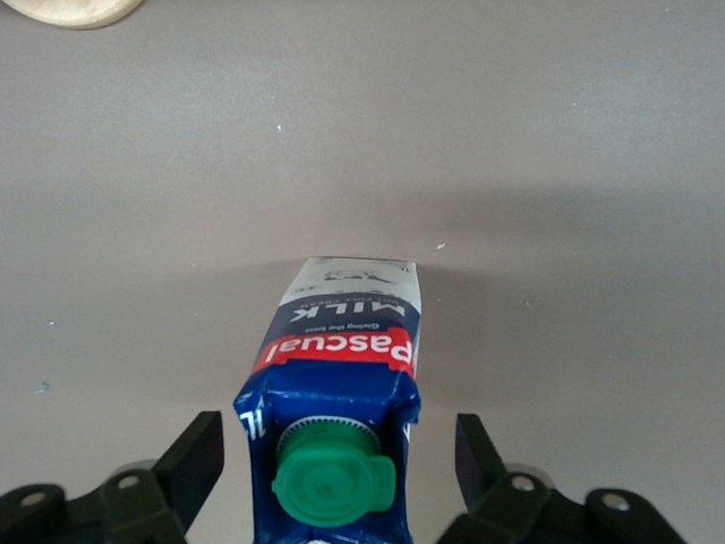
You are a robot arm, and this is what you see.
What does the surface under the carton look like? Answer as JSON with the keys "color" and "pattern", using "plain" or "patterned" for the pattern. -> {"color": "gray", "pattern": "plain"}
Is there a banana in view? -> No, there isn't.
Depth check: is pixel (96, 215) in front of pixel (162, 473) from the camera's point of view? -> No.
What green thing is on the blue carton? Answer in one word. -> Cap
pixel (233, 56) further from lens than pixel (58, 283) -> No.
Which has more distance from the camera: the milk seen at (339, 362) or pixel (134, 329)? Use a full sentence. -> Between the milk seen at (339, 362) and pixel (134, 329), the one that lies farther from the camera is pixel (134, 329).
